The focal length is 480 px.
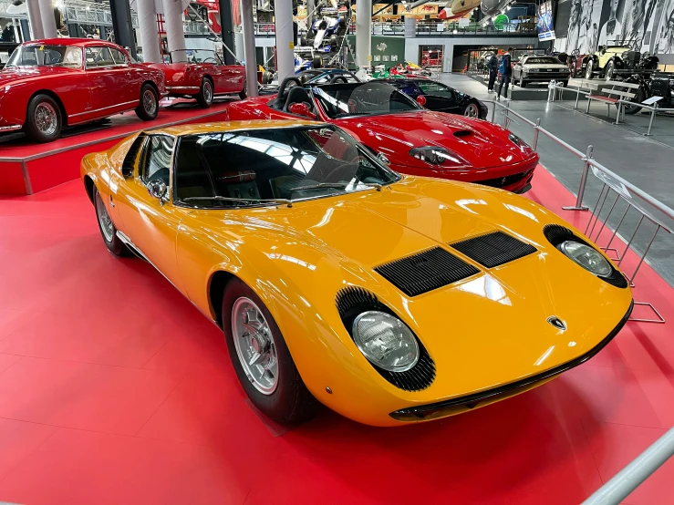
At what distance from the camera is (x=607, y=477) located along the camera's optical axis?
5.94ft

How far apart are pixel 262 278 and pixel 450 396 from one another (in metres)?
0.82

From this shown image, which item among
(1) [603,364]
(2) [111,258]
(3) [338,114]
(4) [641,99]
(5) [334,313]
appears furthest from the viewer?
(4) [641,99]

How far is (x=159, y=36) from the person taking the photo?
14086 mm

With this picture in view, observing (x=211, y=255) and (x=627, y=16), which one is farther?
(x=627, y=16)

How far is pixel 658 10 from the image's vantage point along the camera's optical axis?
1936cm

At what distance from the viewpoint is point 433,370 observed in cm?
160

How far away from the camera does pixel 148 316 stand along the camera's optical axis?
304 cm

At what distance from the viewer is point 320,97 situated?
561 cm

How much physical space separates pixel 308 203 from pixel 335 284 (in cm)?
84

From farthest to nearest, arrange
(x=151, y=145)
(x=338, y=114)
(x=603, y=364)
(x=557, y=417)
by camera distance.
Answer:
(x=338, y=114)
(x=151, y=145)
(x=603, y=364)
(x=557, y=417)

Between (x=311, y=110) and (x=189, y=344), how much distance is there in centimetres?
364

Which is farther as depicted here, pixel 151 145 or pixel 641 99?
pixel 641 99

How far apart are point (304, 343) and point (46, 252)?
11.1ft

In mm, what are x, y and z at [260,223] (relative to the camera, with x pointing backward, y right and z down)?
(-2262, -362, -136)

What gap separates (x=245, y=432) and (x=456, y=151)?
11.2ft

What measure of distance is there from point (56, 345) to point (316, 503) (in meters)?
1.89

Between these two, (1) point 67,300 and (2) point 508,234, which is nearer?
(2) point 508,234

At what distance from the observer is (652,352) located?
8.45ft

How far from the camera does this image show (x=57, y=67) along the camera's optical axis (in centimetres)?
713

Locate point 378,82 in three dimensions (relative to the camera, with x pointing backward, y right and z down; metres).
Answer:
(-6.14, 0.54, -2.18)

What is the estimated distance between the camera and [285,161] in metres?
2.83

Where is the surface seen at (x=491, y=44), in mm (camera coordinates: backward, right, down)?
(-39188, 12635, -17083)
